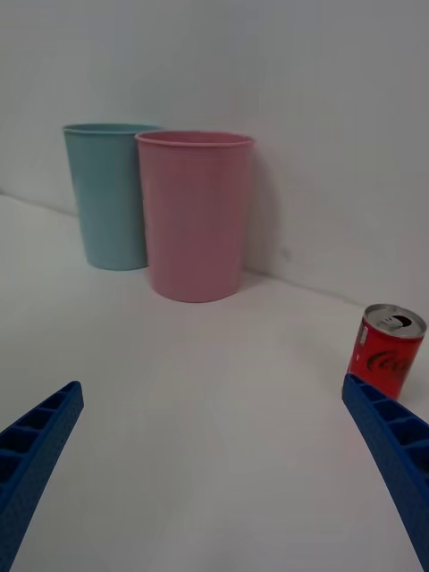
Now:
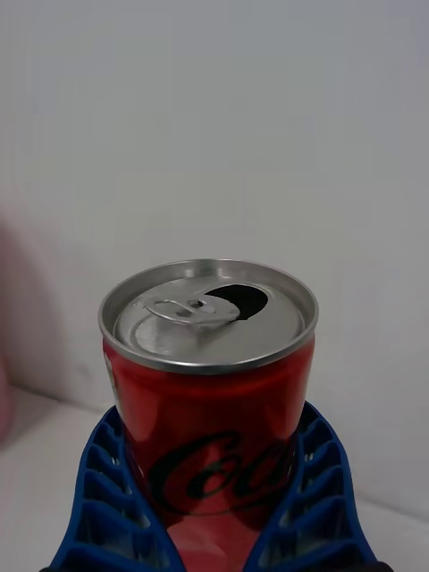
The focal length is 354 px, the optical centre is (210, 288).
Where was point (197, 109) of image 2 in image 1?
[400, 74]
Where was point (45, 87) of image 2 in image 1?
[304, 67]
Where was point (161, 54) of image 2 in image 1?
[383, 43]
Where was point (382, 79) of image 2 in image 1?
out of view
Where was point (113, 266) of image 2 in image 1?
[323, 177]
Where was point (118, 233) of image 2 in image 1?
[332, 155]
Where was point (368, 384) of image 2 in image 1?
out of view
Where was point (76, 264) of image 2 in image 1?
[298, 177]
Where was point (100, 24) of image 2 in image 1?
[348, 29]
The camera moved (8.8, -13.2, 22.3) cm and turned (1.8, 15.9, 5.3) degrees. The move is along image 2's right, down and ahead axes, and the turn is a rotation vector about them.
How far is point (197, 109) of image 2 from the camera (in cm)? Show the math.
Match in image 1: (400, 74)
Lens distortion: too large to triangulate
Depth ≈ 23.6 cm
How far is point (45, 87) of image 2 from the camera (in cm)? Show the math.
Match in image 1: (304, 67)
Lens distortion: too large to triangulate
Depth ≈ 25.7 cm
